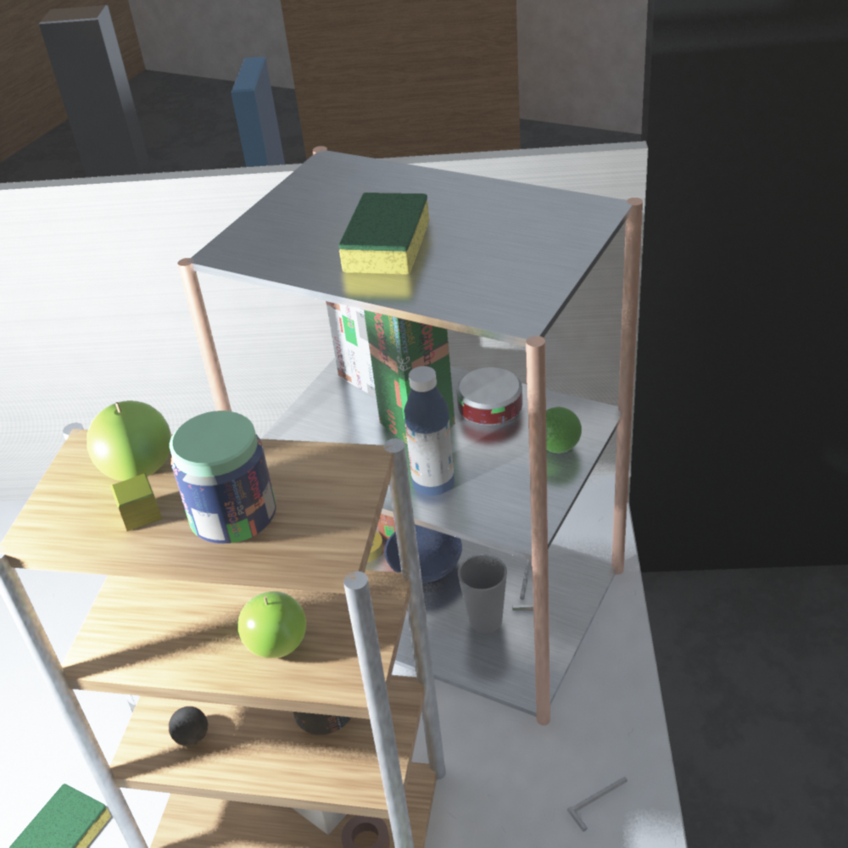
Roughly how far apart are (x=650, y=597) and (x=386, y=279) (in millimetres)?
1477

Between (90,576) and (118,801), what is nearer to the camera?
(118,801)

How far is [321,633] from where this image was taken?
1078 mm

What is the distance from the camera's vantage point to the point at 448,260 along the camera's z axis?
1147 mm

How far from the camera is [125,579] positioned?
1156 mm

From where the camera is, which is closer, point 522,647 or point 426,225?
point 426,225

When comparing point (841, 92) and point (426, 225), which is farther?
point (841, 92)

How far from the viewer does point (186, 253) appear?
1.506 meters

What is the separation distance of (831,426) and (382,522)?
1.024 m

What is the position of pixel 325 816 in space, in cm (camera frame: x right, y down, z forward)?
(-11.5, 45.8, 127.1)

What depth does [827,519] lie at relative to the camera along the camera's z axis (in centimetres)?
232.7

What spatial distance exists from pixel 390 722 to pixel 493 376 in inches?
21.40

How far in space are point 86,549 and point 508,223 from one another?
22.25 inches

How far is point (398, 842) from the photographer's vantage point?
1140mm

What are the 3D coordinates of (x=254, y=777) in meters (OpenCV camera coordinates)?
(-0.180, 0.377, 1.162)

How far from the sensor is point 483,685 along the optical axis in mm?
1451

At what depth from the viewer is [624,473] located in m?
1.462

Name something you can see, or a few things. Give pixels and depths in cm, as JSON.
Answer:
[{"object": "cube", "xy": [136, 502], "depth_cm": 94.1}, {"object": "ball", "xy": [187, 726], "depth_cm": 117.3}]
